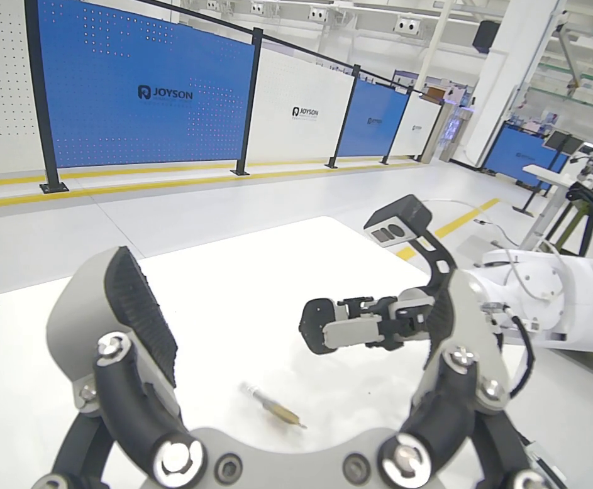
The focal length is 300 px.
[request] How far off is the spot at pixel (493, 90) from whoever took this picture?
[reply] 3.59 m
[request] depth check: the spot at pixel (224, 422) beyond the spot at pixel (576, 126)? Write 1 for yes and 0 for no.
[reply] 0
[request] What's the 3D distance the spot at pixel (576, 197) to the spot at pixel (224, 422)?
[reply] 1.85 m
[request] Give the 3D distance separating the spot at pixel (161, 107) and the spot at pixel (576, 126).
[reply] 6.26 m
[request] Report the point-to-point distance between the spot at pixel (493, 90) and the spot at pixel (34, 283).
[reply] 4.71 m
